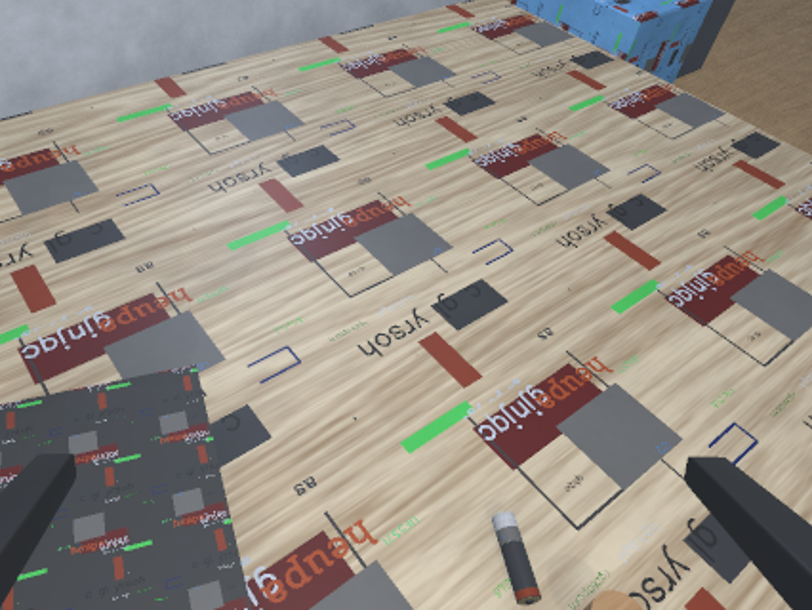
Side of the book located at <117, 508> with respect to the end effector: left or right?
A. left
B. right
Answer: A
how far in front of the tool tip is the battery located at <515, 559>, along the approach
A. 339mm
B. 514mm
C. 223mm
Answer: C
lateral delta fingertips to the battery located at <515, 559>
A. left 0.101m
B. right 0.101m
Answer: B
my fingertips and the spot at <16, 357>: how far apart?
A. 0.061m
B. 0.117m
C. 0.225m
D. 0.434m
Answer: D
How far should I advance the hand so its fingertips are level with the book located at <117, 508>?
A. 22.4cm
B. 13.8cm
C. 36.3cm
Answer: A
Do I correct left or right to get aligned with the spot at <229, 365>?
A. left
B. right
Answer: A
